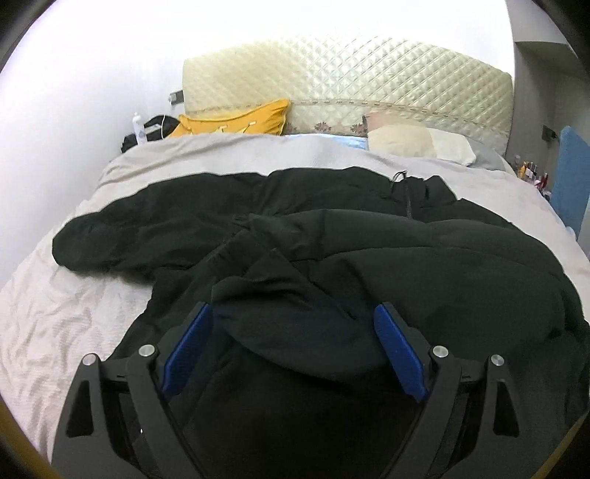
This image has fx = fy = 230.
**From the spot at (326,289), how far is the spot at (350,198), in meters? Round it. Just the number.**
0.21

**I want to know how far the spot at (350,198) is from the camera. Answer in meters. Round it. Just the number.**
0.32

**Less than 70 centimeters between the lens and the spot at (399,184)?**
yes

